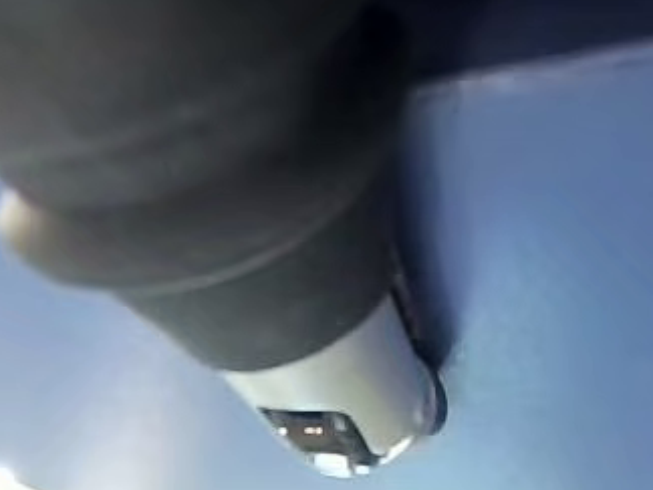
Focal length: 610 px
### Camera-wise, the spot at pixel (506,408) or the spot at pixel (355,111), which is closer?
Out of the spot at pixel (506,408) and the spot at pixel (355,111), closest to the camera is the spot at pixel (355,111).

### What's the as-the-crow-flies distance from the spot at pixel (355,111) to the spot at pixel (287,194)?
As the crow flies, the spot at pixel (355,111) to the spot at pixel (287,194) is 1.2 cm.

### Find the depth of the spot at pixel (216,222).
The z-distance from the camera to the spot at pixel (216,222) is 6.9 cm.

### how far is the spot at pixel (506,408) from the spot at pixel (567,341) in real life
The estimated distance from the spot at pixel (506,408) to the spot at pixel (567,341) is 2.0 cm.

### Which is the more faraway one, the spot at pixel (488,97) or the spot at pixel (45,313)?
For the spot at pixel (488,97) versus the spot at pixel (45,313), the deeper object is the spot at pixel (45,313).

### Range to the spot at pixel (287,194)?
The depth of the spot at pixel (287,194) is 6.8 cm.

